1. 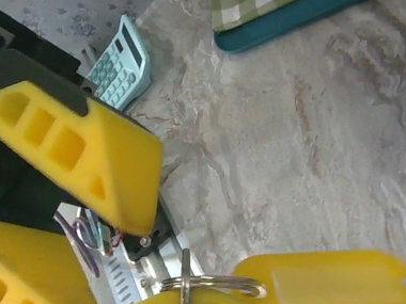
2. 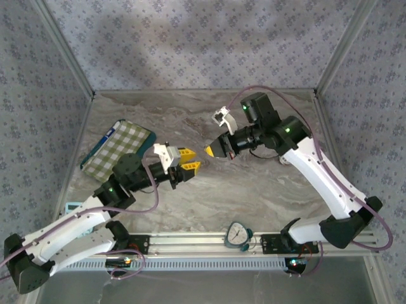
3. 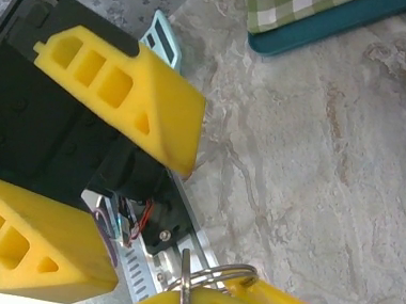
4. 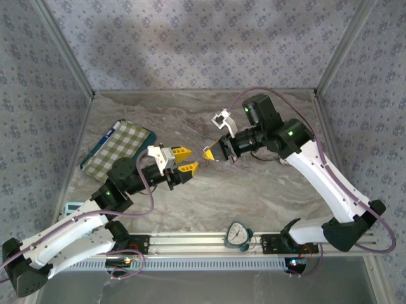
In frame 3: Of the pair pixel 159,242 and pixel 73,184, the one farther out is pixel 159,242.
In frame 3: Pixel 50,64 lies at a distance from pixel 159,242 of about 0.42 meters.
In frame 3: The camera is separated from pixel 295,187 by 0.46 meters.
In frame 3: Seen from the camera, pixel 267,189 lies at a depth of 0.48 meters.
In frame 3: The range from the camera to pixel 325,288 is 0.40 meters.
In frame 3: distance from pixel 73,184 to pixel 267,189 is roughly 0.32 meters
